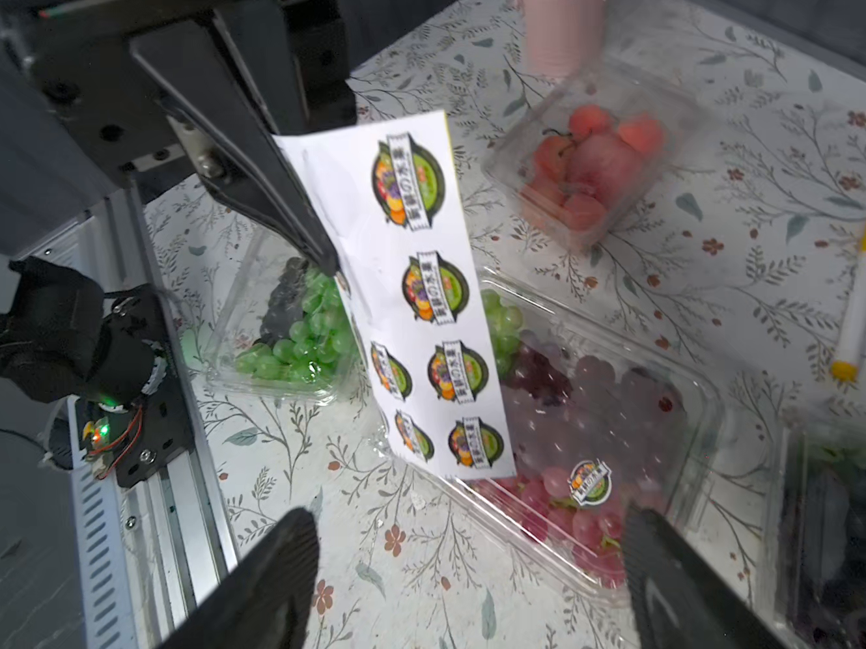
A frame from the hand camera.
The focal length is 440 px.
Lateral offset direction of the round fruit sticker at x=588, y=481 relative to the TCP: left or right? right
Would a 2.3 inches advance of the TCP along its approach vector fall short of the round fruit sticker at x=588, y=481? Yes
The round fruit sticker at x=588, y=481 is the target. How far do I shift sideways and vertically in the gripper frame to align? 2.4 inches to the right and 4.3 inches down
